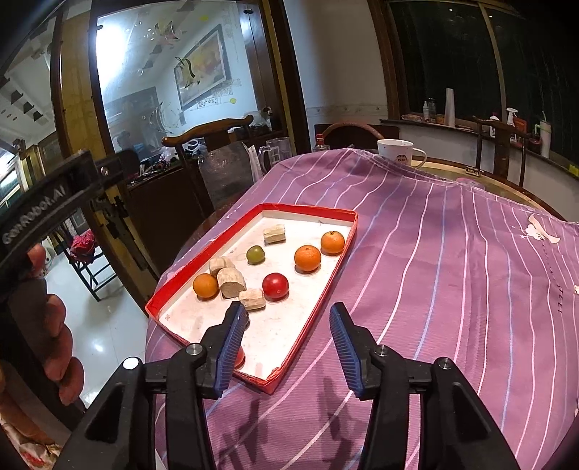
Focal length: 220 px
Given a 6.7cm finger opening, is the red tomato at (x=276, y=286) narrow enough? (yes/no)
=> Yes
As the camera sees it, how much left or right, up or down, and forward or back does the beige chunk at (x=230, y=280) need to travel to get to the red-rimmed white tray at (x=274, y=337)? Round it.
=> Right: 6cm, down: 6cm and back: 4cm
